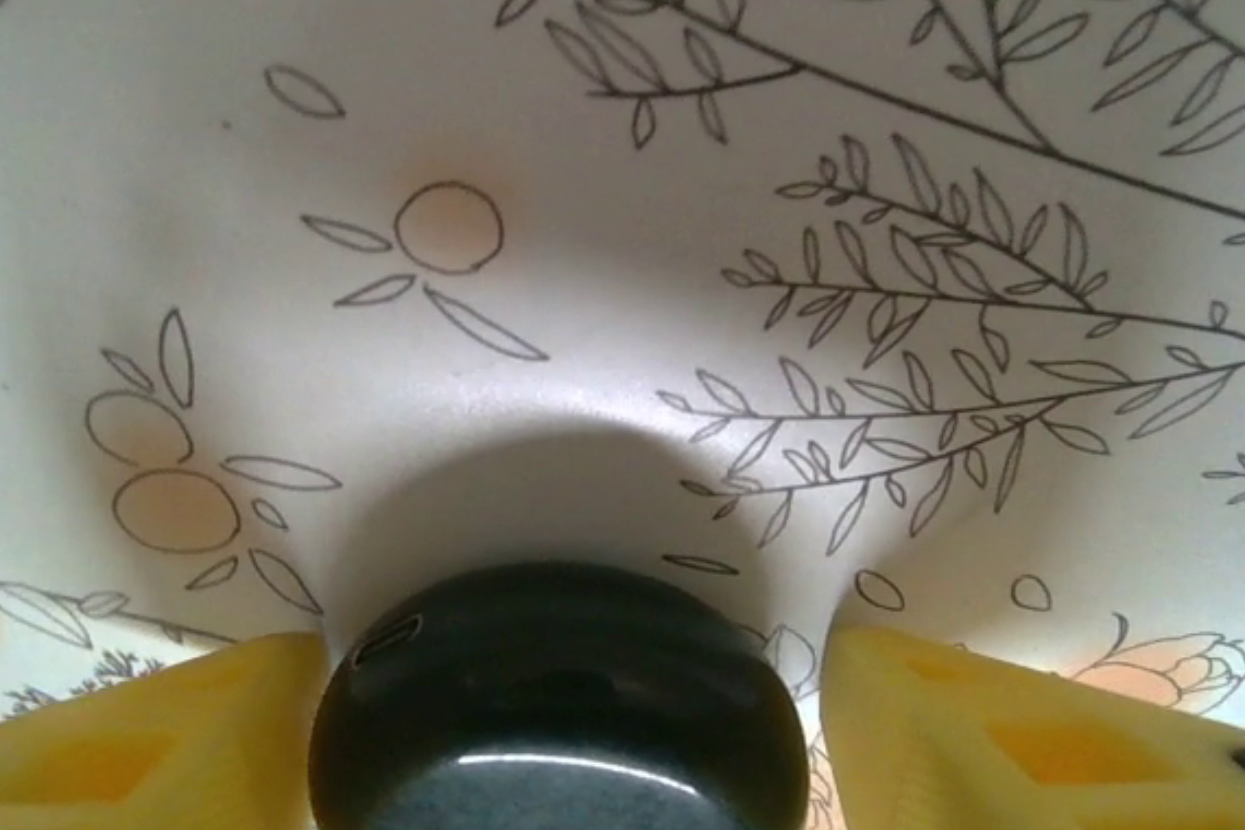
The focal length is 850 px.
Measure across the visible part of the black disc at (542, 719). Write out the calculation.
Physical size ≈ 4.5 cm
Endpoints: (315, 719), (798, 719)
Size in the image = 798 - 315 = 483 px
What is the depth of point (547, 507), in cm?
8.3
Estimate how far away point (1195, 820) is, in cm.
5.7
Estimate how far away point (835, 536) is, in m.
0.084
